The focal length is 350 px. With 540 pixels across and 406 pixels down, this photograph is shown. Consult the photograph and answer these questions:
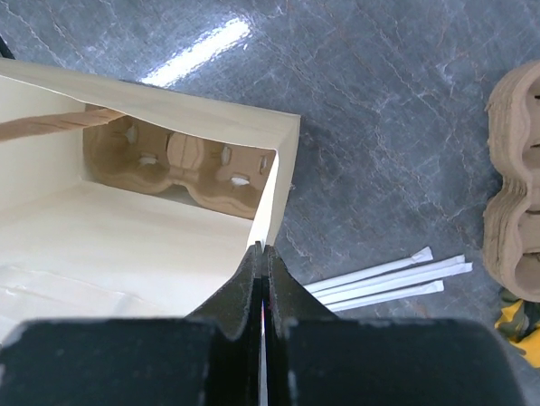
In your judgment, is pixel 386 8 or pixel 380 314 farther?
pixel 380 314

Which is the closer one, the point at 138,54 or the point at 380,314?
the point at 138,54

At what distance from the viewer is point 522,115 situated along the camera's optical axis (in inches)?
11.46

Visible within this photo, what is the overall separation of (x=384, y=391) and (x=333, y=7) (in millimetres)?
392

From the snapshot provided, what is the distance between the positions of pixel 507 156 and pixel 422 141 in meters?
0.090

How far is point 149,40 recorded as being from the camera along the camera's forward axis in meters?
0.378

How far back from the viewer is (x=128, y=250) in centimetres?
29.2

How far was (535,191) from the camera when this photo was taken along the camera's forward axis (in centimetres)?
30.6

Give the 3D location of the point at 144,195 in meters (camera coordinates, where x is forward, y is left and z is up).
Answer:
(0.382, 0.136, 0.008)

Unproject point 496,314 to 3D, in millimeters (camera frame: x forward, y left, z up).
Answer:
(420, -271, -134)

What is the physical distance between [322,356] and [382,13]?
0.394 m

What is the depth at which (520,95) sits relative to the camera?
28.8 cm

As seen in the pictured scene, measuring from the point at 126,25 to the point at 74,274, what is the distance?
0.272m

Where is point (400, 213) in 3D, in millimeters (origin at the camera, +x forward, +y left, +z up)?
(400, -147, -12)

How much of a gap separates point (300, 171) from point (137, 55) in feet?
0.720

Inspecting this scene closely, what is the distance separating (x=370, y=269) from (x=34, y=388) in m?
0.417

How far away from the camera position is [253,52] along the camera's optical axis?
372 mm

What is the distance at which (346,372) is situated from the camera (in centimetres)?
3.1

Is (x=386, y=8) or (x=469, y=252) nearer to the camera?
(x=386, y=8)

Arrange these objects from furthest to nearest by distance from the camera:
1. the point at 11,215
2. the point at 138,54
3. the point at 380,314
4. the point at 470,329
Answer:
the point at 380,314 > the point at 138,54 > the point at 11,215 > the point at 470,329

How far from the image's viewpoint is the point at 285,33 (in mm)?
365

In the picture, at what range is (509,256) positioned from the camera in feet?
1.047

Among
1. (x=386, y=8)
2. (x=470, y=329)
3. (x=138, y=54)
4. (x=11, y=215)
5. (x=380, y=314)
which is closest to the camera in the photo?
(x=470, y=329)
